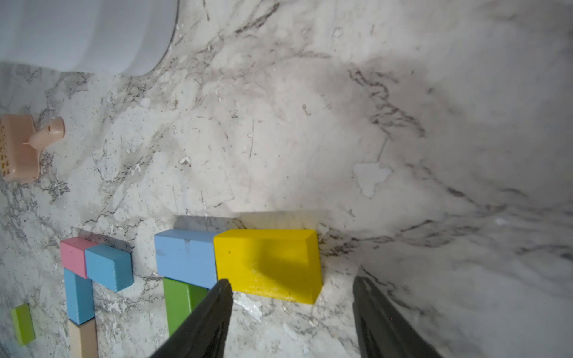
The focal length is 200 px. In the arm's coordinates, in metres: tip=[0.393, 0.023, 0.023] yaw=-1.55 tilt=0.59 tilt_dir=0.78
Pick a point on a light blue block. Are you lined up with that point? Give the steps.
Light blue block: at (186, 256)
Spot straight below the gripper: (290, 290)
Gap right in the image ≈ -0.077 m
Gap up in the image ≈ 0.001 m
Image right, in the arm's axes = (cos(yaw), sin(yaw)) = (cos(-1.55), sin(-1.55)) = (0.021, -1.000)
Image up, in the arm's axes = (-sin(yaw), cos(yaw)) = (1.000, 0.021)
Move = gap right × image right + gap up × image up = -0.077 × (0.021, -1.000) + 0.001 × (1.000, 0.021) = (-0.001, 0.077) m
Goal = tip + move = (0.393, 0.023) + (-0.001, 0.077) = (0.392, 0.100) m
Distance to move = √((-0.001)² + 0.077²) = 0.077 m
Lined up (within 0.02 m)? 0.077 ≥ 0.02, so no
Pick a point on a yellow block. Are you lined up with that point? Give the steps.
Yellow block: at (268, 263)
Spot straight below the gripper: (290, 290)
Gap right in the image ≈ -0.012 m
Gap up in the image ≈ 0.010 m
Image right, in the arm's axes = (cos(yaw), sin(yaw)) = (cos(-1.55), sin(-1.55)) = (0.021, -1.000)
Image up, in the arm's axes = (-sin(yaw), cos(yaw)) = (1.000, 0.021)
Move = gap right × image right + gap up × image up = -0.012 × (0.021, -1.000) + 0.010 × (1.000, 0.021) = (0.010, 0.012) m
Goal = tip + move = (0.393, 0.023) + (0.010, 0.012) = (0.403, 0.035) m
Distance to move = √(0.010² + 0.012²) = 0.016 m
Lined up (within 0.02 m)? 0.016 < 0.02, so yes
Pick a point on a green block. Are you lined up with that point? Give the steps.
Green block: at (178, 302)
Spot straight below the gripper: (290, 290)
Gap right in the image ≈ -0.088 m
Gap up in the image ≈ -0.033 m
Image right, in the arm's axes = (cos(yaw), sin(yaw)) = (cos(-1.55), sin(-1.55)) = (0.021, -1.000)
Image up, in the arm's axes = (-sin(yaw), cos(yaw)) = (1.000, 0.021)
Move = gap right × image right + gap up × image up = -0.088 × (0.021, -1.000) + (-0.033) × (1.000, 0.021) = (-0.035, 0.087) m
Goal = tip + move = (0.393, 0.023) + (-0.035, 0.087) = (0.358, 0.110) m
Distance to move = √((-0.035)² + 0.087²) = 0.094 m
Lined up (within 0.02 m)? 0.094 ≥ 0.02, so no
